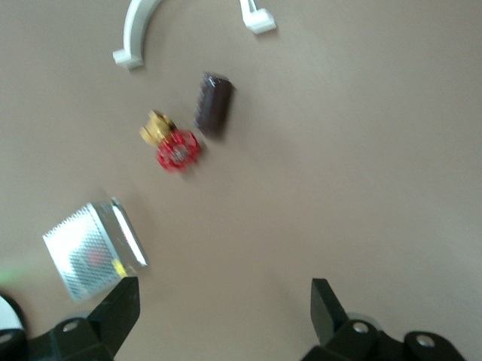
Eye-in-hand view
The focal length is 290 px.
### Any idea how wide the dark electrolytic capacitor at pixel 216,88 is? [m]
Something like 0.036 m.

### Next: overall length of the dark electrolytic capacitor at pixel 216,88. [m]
About 0.066 m, I think.

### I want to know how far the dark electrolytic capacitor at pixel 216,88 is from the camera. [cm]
The depth is 31.5 cm.

